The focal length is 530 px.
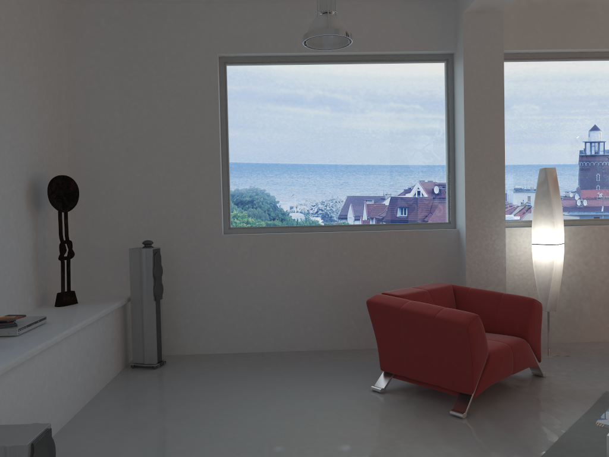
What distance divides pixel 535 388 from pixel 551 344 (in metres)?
1.50

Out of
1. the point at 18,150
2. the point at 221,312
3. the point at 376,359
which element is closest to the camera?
the point at 18,150

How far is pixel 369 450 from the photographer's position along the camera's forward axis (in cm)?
312

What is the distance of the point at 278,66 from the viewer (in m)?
5.39

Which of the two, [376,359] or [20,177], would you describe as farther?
[376,359]

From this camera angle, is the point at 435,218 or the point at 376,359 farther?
the point at 435,218

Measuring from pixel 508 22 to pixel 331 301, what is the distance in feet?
11.0

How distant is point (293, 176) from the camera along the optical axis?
543cm

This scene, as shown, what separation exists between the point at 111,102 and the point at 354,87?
244 cm

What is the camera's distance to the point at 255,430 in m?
3.44

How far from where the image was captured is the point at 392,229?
215 inches

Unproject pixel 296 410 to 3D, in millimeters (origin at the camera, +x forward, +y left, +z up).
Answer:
(3774, 57, -1300)

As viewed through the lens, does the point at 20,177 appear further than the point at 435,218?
No

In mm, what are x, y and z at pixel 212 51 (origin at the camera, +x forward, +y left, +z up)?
(5236, 912, 1757)

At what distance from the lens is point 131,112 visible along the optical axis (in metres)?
5.23

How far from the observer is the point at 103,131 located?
17.1ft

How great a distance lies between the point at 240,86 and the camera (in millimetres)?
5384

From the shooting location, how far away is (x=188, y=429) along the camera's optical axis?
3473mm

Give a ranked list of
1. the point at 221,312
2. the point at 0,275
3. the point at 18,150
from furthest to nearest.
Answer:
the point at 221,312
the point at 18,150
the point at 0,275

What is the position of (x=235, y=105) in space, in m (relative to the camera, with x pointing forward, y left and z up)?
(5.39, 0.70, 1.25)

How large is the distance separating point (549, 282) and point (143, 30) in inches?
182

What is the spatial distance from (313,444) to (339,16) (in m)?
4.01

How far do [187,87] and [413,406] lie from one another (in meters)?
3.62
